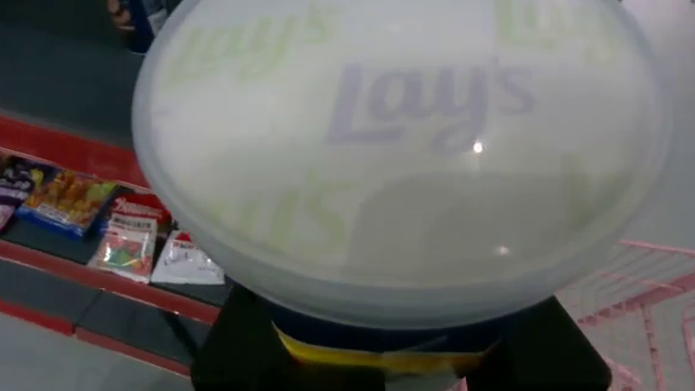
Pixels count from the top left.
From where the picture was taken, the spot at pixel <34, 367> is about 1068 millimeters away.
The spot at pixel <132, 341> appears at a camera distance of 1058 millimeters.
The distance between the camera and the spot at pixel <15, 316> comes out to 1131 millimeters.
